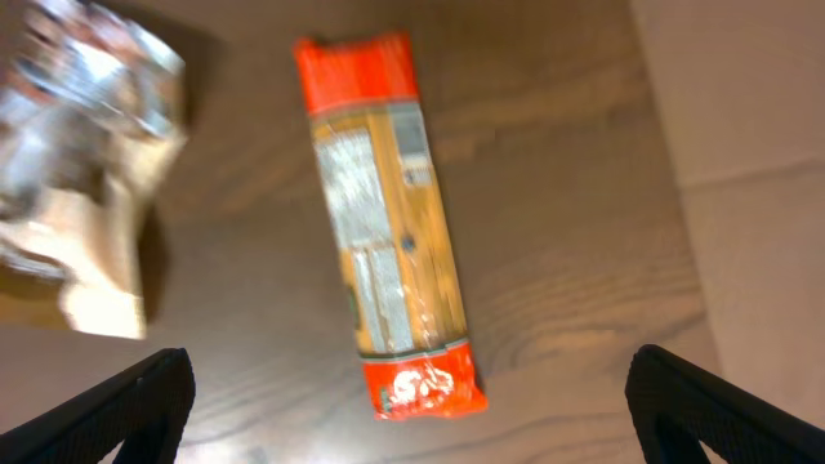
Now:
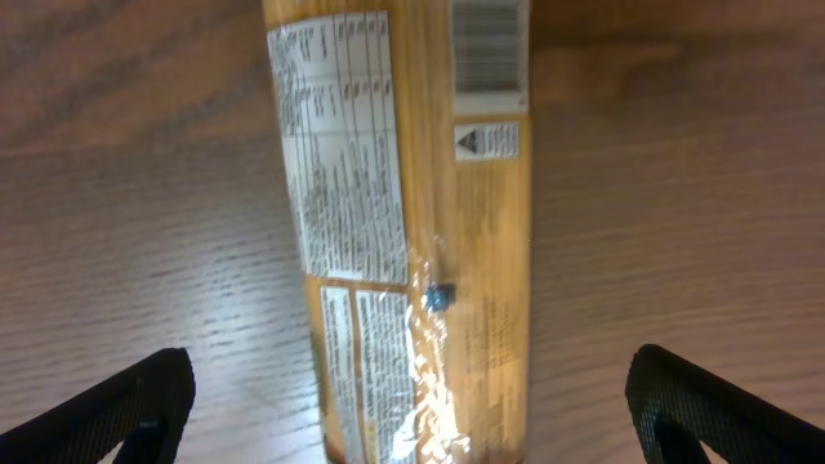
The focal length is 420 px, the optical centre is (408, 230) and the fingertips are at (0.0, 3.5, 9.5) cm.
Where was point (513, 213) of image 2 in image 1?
[434, 207]
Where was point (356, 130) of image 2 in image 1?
[360, 177]
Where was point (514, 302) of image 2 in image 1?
[443, 248]
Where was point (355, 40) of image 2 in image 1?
[354, 139]
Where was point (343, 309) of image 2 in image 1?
[364, 262]
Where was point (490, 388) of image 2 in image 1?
[440, 291]
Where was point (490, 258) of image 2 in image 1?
[427, 226]
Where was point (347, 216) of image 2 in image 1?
[361, 216]
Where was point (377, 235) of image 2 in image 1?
[375, 221]
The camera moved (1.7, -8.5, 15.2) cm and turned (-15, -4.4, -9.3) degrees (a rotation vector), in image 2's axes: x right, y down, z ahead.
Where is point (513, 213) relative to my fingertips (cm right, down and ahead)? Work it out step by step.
In image 1: (434, 207)
Lens distortion: small
Corrected for the turn = (434, 207) rotated by (15, 4.4, 9.3) degrees = (482, 100)
Shift in y = 100 - 213 = -113 px
Pixels from centre = 100 - 230 = -130 px
Depth = (focal length * move down - pixels from centre * move ahead) / shift = (420 * (-8.5) - (-130) * 15.2) / (-113) = (-3570 - (-1976)) / (-113) = -1594 / (-113) = 14.1 cm
Right of the camera = (x - centre x) * depth / focal length = (513 - 408) * 14.1 / 420 = 3.5 cm
Down from the camera = (y - centre y) * depth / focal length = (213 - 230) * 14.1 / 420 = -0.6 cm
Offset = (right, down, depth) - fingertips = (3.5, -0.6, 14.1) - (0.0, 3.5, 9.5) = (3.5, -4.1, 4.6) cm
Between the fingers? no
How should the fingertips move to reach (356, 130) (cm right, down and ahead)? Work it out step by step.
In image 1: (360, 177)
Lens distortion: small
Corrected for the turn = (360, 177) rotated by (15, 4.4, 9.3) degrees = (409, 55)
Shift in y = 55 - 130 = -75 px
Pixels from centre = 55 - 230 = -175 px
Depth = (focal length * move down - pixels from centre * move ahead) / shift = (420 * (-8.5) - (-175) * 15.2) / (-75) = (-3570 - (-2660)) / (-75) = -910 / (-75) = 12.1 cm
Right of the camera = (x - centre x) * depth / focal length = (356 - 408) * 12.1 / 420 = -1.5 cm
Down from the camera = (y - centre y) * depth / focal length = (130 - 230) * 12.1 / 420 = -2.9 cm
Offset = (right, down, depth) - fingertips = (-1.5, -2.9, 12.1) - (0.0, 3.5, 9.5) = (-1.5, -6.4, 2.6) cm
Between the fingers? no
